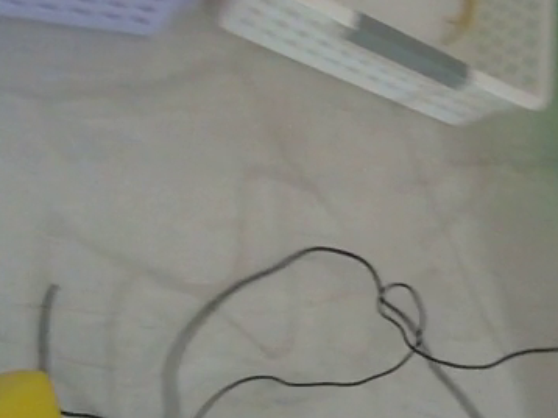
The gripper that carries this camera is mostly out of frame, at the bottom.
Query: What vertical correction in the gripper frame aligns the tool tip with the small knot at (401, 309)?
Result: 0.181 meters down.
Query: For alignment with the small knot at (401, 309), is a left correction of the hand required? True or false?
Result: False.
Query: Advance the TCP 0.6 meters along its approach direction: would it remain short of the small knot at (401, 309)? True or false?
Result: False.
